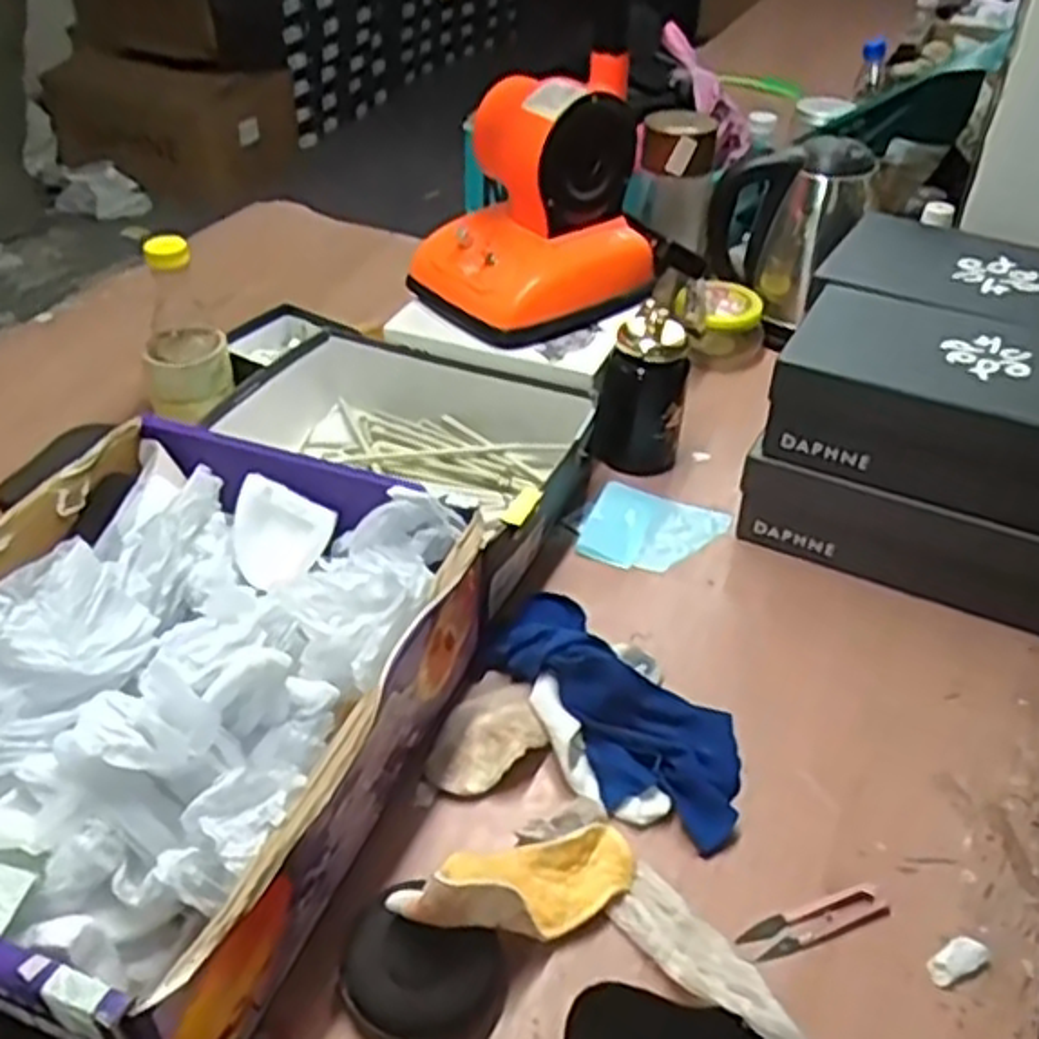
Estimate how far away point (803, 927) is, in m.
0.644
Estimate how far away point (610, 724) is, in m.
0.729
